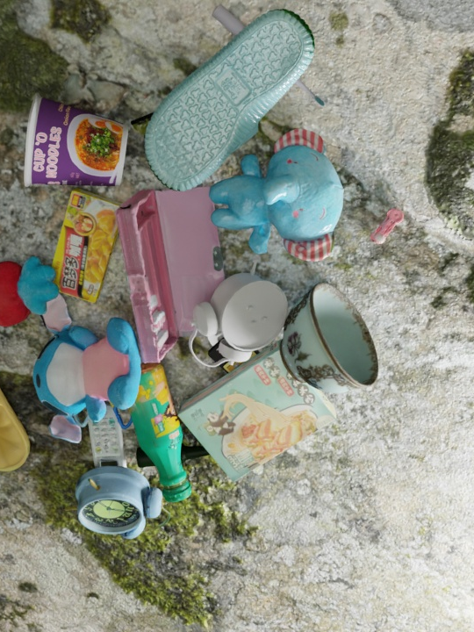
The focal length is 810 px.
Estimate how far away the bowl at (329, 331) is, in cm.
113.7
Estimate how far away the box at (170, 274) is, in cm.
111.8
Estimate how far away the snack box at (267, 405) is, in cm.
121.1
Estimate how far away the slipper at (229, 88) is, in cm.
105.2
